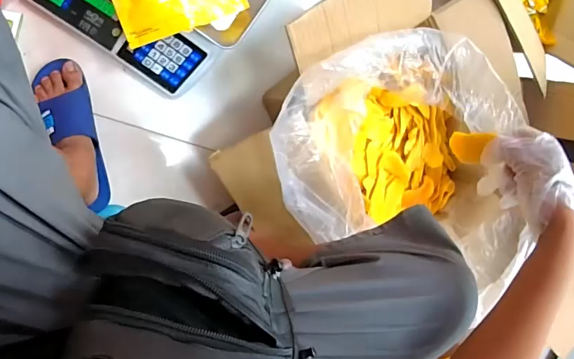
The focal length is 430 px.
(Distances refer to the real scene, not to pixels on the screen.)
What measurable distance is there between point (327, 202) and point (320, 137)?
0.095 metres

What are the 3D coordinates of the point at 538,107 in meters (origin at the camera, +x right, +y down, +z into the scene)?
(0.564, -0.148, 0.820)

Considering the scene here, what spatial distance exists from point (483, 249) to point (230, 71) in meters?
0.527

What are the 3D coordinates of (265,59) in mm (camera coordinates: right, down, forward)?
(-31, -206, 735)

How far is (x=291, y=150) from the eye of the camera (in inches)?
23.65

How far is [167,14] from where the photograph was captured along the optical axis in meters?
0.516

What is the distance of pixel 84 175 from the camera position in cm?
54.3

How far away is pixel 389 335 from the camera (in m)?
0.411

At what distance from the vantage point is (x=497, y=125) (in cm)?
61.8

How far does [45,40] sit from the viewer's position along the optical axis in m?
0.559

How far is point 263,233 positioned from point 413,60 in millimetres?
340

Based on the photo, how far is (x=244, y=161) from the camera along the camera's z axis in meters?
0.617

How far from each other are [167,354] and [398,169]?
2.174ft

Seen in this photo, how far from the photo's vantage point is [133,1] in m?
0.493

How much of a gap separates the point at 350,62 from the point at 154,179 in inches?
14.62

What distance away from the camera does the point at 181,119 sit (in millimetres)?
699

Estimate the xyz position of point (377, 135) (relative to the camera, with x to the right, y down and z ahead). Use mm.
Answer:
(158, -73, 735)
